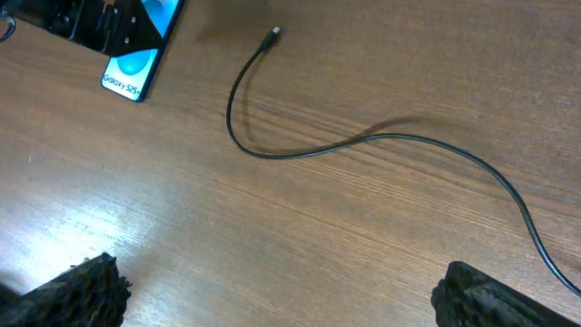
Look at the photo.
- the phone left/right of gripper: Left
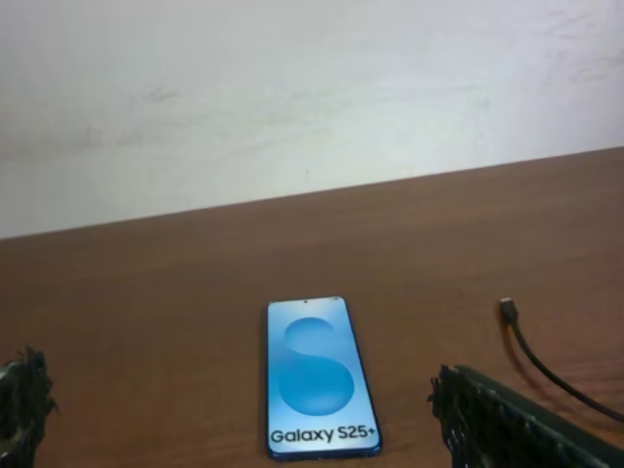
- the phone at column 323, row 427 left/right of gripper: Right
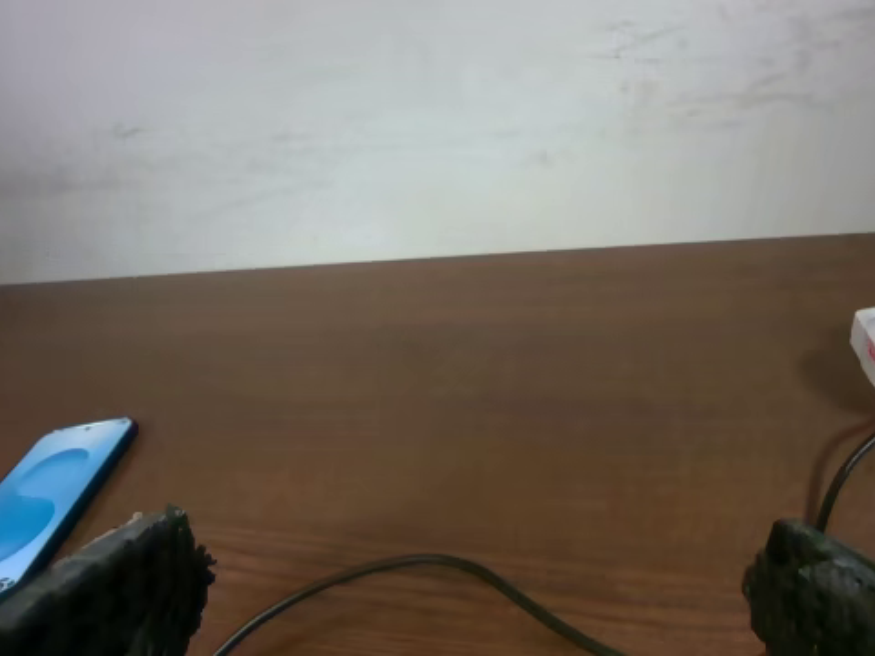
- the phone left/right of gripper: Left
